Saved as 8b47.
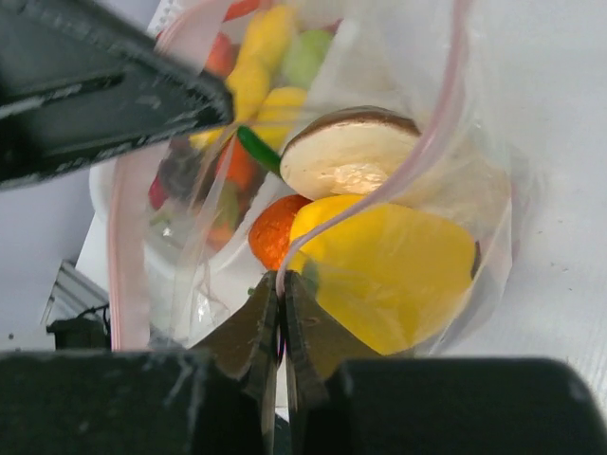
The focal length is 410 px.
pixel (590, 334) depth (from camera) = 12.5 in.
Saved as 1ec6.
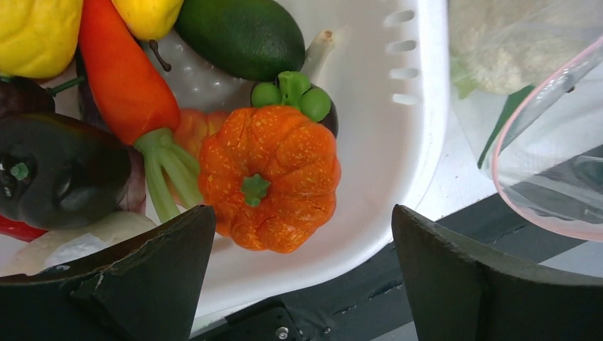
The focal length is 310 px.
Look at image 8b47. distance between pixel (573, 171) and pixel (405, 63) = 8.0 in.
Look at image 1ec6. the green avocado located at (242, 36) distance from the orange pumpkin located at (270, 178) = 4.1 in.
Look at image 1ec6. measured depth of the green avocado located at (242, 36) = 7.6 in.
